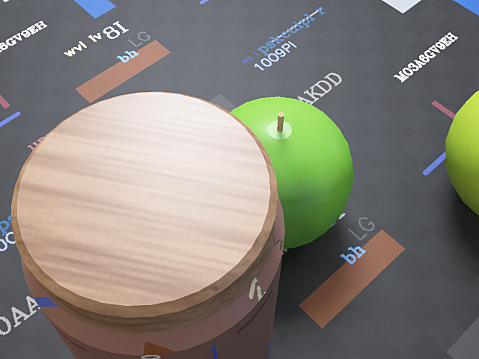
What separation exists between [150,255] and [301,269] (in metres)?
0.161

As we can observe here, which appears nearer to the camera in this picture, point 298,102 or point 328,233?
point 298,102

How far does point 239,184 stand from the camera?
15.6 cm

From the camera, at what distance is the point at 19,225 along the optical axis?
15.0 centimetres

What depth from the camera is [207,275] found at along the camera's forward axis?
142 mm

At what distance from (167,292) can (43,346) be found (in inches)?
6.33

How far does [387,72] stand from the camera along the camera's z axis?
1.204 ft

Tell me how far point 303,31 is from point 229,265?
10.64 inches

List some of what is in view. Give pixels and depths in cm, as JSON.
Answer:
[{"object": "jar", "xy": [153, 231], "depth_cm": 14.9}]

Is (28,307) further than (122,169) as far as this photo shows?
Yes

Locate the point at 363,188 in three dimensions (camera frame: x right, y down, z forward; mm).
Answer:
(64, 5, 322)

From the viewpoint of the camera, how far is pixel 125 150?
162 millimetres

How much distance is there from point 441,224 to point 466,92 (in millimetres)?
92

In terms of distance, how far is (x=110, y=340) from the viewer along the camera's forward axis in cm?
15.2

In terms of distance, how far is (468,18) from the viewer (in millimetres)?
392

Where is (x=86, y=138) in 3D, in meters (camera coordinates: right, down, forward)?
(-0.040, -0.011, 0.164)

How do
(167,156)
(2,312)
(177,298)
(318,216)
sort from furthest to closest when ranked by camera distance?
(2,312), (318,216), (167,156), (177,298)

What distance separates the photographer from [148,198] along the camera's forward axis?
0.154 meters
